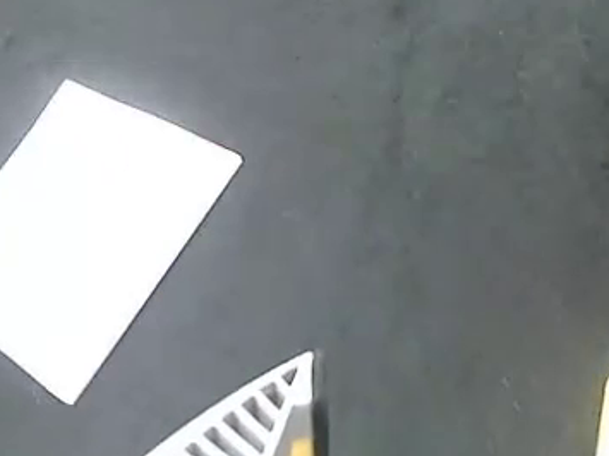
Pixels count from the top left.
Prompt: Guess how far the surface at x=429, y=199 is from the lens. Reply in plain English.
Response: Depth: 251 mm.

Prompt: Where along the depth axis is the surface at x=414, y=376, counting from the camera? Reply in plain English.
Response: 228 mm, roughly.

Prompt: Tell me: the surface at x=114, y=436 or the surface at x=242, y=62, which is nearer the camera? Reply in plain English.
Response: The closer one is the surface at x=114, y=436.

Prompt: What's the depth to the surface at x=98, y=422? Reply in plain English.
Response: Somewhere near 271 mm.

